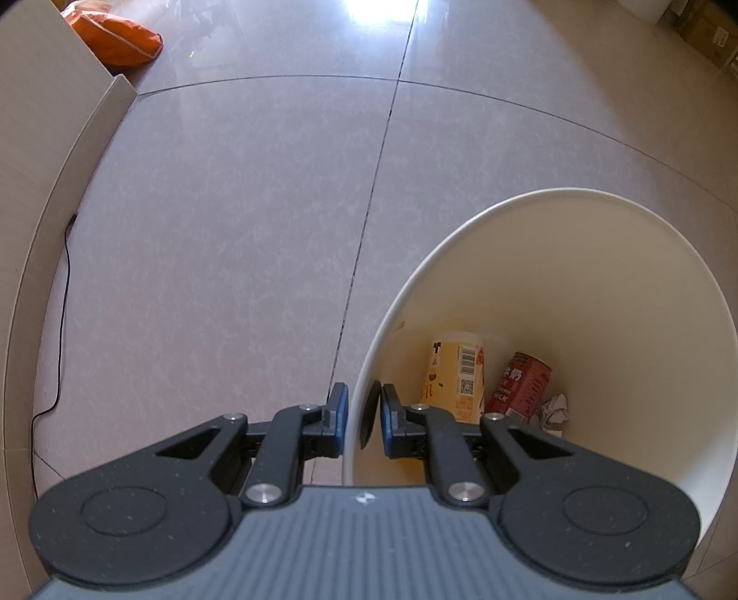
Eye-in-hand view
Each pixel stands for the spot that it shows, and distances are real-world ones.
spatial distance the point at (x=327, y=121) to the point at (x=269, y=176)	120 millimeters.
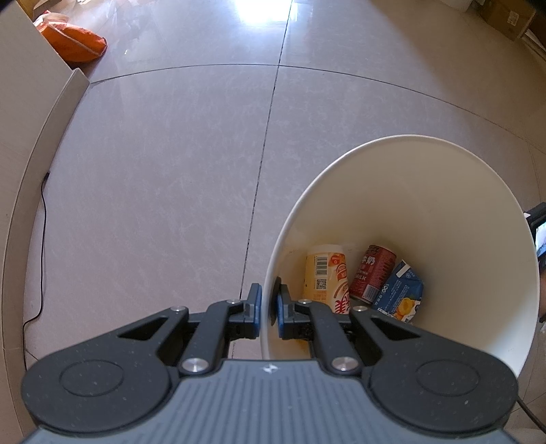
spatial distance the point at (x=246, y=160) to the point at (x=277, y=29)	415 millimeters.
